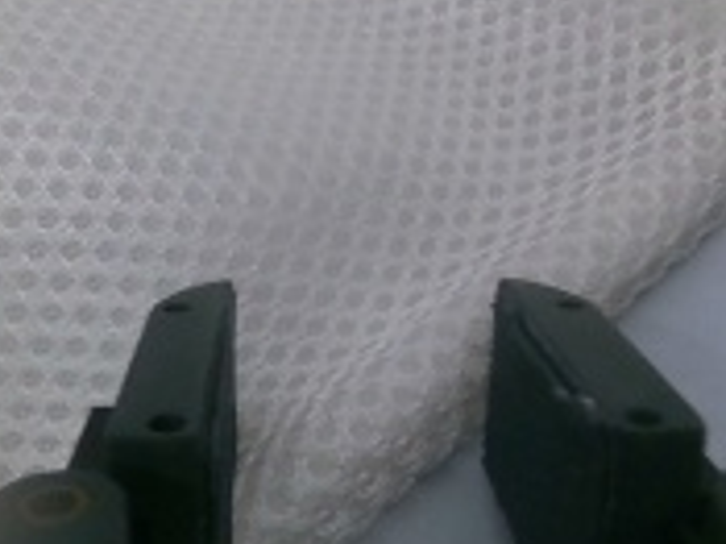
Question: Between the surface at (263, 375) and the surface at (89, 479), what's closest to the camera? Reply in plain English.
Answer: The closer one is the surface at (89, 479).

Question: What's the z-distance of the surface at (475, 313) from the camera? Reply in plain English.
Answer: Estimated at 10.1cm.

Question: Give the depth of the surface at (39, 226) relative to the camera. Reply in plain English.
Answer: 10.2cm, roughly.

